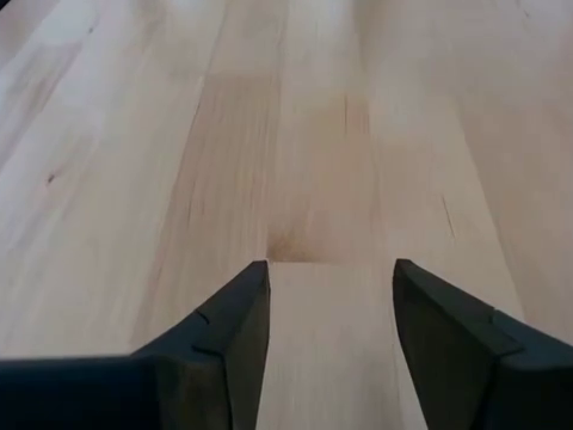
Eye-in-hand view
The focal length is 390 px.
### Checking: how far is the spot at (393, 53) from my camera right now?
about 23.5 centimeters

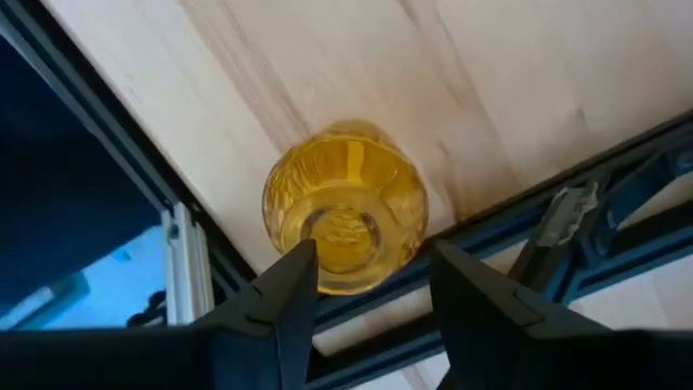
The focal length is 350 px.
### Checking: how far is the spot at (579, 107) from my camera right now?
about 19.8 centimeters

